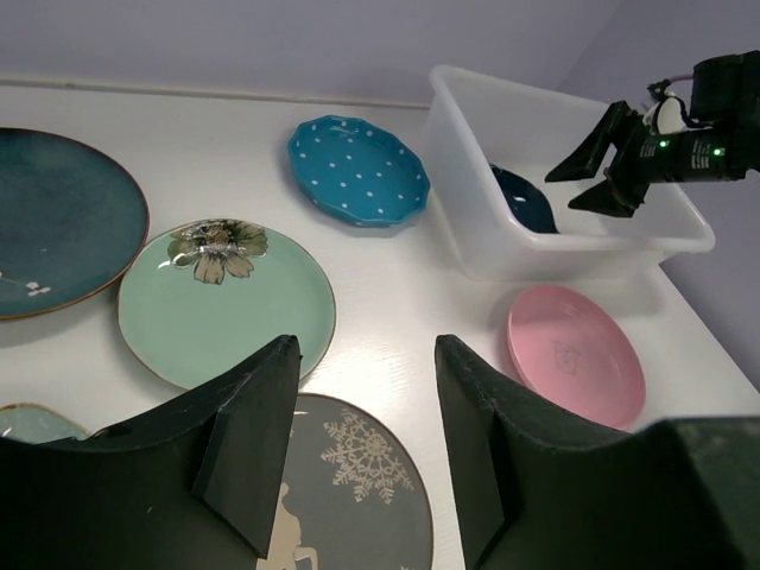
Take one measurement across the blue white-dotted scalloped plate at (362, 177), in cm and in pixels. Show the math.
Physical size ≈ 19.6 cm
Opposite edges: (290, 139), (424, 206)
Size in pixels = √((424 − 290)² + (206 − 139)²) = 150 px
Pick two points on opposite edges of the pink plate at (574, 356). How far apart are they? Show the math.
Physical size ≈ 19.4 cm
Opposite edges: (508, 319), (644, 387)
Size in pixels = √((644 − 508)² + (387 − 319)²) = 152 px
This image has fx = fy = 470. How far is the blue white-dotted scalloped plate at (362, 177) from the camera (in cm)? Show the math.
Distance from the camera = focal length × physical size ÷ size in pixels = 470 × 19.6 ÷ 150 = 61.4 cm
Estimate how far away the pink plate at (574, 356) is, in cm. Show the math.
Distance from the camera = focal length × physical size ÷ size in pixels = 470 × 19.4 ÷ 152 = 60.0 cm
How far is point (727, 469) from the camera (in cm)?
3.1
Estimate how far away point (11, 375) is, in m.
0.35
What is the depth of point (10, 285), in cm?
37.3
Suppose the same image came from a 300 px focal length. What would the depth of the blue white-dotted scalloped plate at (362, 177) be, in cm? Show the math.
Distance from the camera = focal length × physical size ÷ size in pixels = 300 × 19.6 ÷ 150 = 39.2 cm
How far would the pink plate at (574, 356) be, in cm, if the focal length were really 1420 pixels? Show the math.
Distance from the camera = focal length × physical size ÷ size in pixels = 1420 × 19.4 ÷ 152 = 181.2 cm
